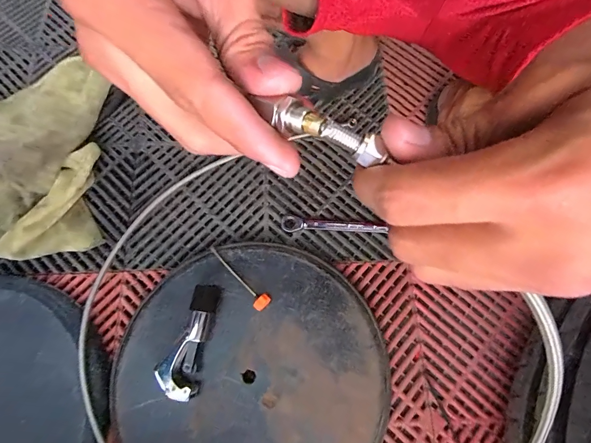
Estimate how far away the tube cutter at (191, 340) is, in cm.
39.9
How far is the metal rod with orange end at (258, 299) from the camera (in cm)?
42.2
